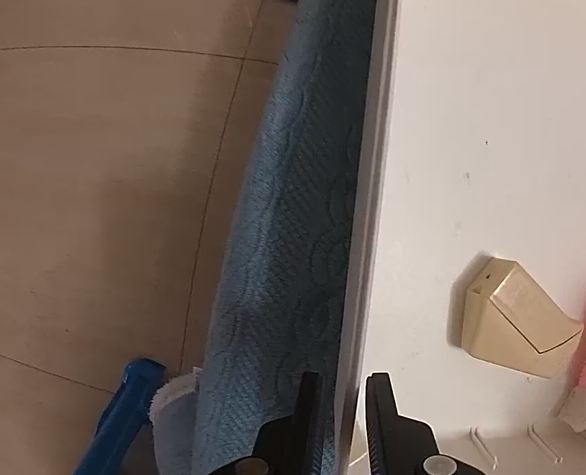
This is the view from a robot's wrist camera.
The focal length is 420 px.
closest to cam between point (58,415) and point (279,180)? point (279,180)
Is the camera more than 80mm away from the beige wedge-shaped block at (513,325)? yes
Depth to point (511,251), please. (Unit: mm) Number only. 178
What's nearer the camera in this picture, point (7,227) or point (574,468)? point (574,468)
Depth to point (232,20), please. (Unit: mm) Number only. 851
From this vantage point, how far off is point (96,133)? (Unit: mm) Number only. 840
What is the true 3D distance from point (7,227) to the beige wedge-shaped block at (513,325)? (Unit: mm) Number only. 1032
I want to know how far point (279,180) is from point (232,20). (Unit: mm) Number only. 828
